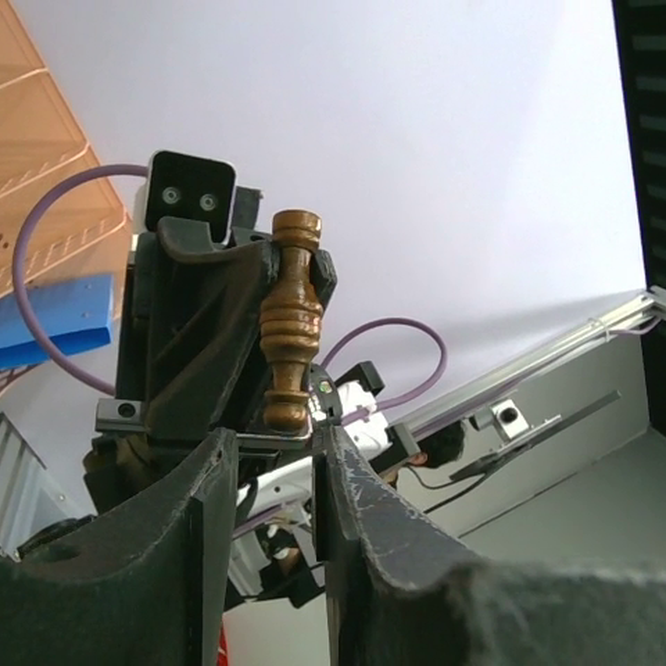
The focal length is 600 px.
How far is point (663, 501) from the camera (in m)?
3.162
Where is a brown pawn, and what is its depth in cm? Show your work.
Location: (290, 308)
Opposite edges: (279, 430), (301, 211)
Span in the image = sqrt((301 - 279)^2 + (430 - 211)^2) = 220 px
True span ≈ 5.7 cm
Depth = focal length * true span / span in the image = 600 * 5.7 / 220 = 15.5 cm
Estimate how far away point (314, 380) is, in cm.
33.6
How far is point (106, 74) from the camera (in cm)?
63.9
